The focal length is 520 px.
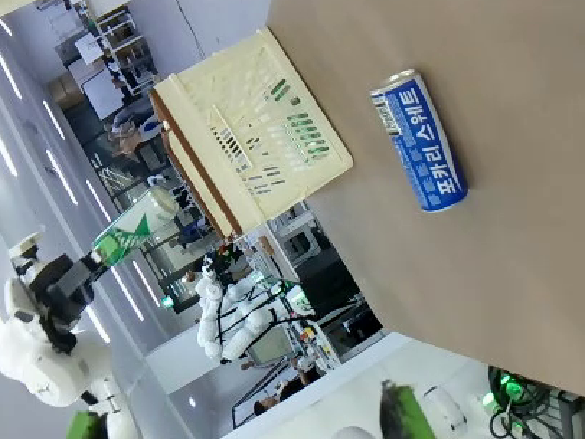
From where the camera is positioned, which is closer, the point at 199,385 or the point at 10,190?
the point at 10,190

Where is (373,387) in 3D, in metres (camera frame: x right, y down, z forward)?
(0.328, 0.656, 1.930)

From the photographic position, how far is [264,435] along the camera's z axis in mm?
1855

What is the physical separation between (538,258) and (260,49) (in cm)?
50.1

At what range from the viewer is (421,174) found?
49.5cm

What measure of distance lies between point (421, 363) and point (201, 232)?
4417 millimetres

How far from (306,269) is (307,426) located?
181.0 centimetres

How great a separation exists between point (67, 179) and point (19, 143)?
745 millimetres

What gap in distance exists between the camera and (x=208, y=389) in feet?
20.410

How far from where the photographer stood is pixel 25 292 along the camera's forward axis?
2.329 ft

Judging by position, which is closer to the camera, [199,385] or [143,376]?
[143,376]

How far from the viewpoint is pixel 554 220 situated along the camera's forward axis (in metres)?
0.406

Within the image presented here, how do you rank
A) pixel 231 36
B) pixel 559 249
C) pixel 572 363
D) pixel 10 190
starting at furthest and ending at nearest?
pixel 10 190, pixel 231 36, pixel 572 363, pixel 559 249

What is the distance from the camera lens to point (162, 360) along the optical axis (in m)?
5.937

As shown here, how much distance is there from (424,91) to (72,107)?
5.983m

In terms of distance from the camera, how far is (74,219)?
5.378 metres

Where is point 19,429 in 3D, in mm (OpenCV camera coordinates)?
(-1649, 1259, 2618)

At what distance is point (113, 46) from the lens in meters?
5.649

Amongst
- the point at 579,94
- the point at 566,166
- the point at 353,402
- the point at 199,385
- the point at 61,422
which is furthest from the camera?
the point at 199,385

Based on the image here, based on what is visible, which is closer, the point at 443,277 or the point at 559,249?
the point at 559,249

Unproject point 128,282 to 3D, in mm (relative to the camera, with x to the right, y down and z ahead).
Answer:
(-1870, 713, 5643)

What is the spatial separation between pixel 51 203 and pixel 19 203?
376 millimetres

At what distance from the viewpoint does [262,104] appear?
0.745 metres
